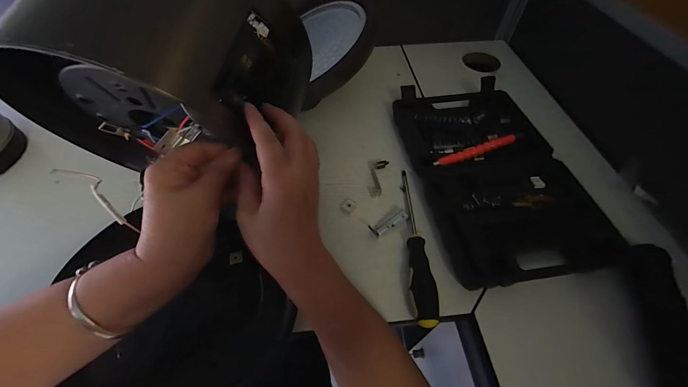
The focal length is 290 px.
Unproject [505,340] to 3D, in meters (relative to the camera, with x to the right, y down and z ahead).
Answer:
(0.222, 0.202, 0.400)

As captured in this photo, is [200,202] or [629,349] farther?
[629,349]

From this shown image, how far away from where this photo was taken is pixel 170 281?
0.220 metres

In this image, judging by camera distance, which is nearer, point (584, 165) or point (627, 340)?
point (627, 340)

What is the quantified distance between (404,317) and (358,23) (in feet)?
1.522

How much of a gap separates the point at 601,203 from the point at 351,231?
1.256 feet

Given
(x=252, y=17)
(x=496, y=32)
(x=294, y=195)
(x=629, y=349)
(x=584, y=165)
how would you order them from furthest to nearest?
(x=496, y=32) → (x=584, y=165) → (x=629, y=349) → (x=252, y=17) → (x=294, y=195)

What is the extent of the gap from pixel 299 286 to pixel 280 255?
0.099 feet

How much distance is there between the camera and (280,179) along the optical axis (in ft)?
0.713

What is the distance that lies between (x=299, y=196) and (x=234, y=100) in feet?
0.335

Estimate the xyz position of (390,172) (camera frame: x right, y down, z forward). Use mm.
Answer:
(73, -33, 452)

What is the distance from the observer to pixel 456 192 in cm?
41.1

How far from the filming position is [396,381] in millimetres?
267

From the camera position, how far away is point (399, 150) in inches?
18.66

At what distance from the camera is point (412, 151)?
1.500 feet

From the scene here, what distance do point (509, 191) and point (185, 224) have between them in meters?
0.404

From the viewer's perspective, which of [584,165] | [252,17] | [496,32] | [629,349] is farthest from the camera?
[496,32]

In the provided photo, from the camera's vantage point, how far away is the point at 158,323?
1.030 ft

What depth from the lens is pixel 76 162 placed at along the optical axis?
1.616ft

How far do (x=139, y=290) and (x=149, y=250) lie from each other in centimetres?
3.1

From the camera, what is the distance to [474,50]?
68.5cm

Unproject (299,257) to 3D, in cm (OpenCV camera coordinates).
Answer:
(-3.5, 5.0, 22.5)

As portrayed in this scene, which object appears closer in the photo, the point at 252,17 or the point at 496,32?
the point at 252,17
